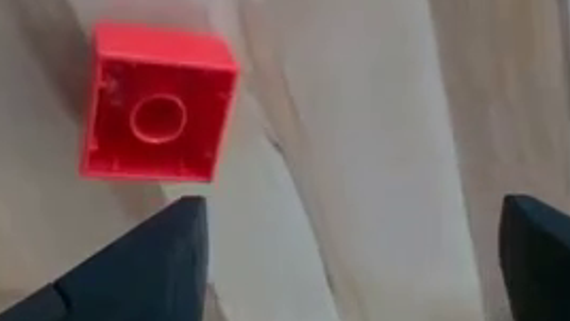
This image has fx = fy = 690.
Q1. What's the camera depth reading for the point at 288,62?
A1. 18.6 cm.

Q2. Tell me how far into the scene the point at 537,296 sits, measured from the camera.
A2. 9.4 cm.

Q3. How far back from the point at 181,305 is the point at 115,120 along the optical axis?
A3. 6.7 cm.

Q4. The point at 288,62 from the point at 420,100, distance?
A4. 4.5 cm.

Q5. If I'm looking through this camera, how far away is the point at 420,100?
A5. 20.5 cm.

Q6. Who's farther from the camera here, the point at 71,47 or the point at 343,92?
A6. The point at 343,92.

